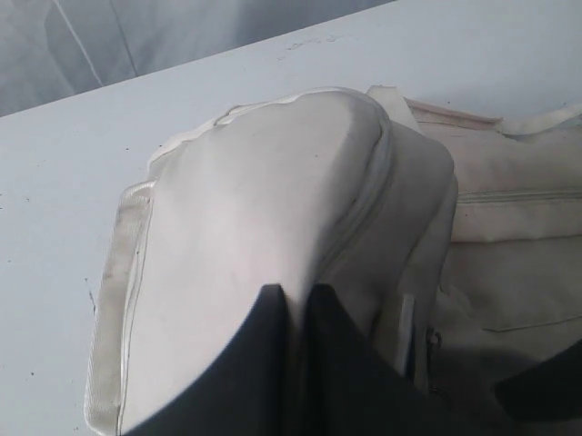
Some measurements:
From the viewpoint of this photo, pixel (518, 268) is 33.0 cm away.
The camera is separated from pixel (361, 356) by 8.1 cm.
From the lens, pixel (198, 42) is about 60.8 cm away.
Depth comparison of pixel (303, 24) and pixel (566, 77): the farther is pixel (303, 24).
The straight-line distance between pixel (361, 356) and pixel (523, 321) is 27.7 cm.
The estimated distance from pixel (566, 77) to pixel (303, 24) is 34.4 cm.
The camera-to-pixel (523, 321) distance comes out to 30.9 cm.
